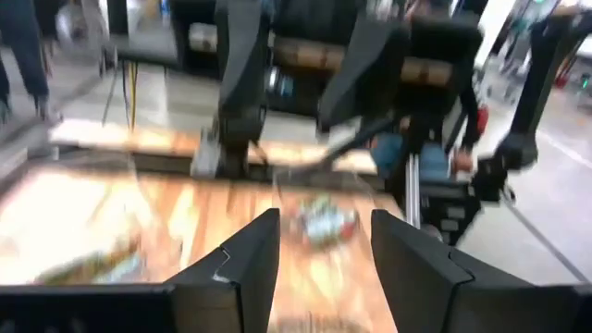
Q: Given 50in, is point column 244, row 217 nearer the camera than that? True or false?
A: true
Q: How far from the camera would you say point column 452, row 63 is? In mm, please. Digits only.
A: 170
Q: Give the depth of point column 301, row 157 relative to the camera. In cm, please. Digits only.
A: 71.0
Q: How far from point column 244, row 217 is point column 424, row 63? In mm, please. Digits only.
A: 443
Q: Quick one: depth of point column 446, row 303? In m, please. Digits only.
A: 0.060
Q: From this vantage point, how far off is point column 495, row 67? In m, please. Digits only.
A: 4.022
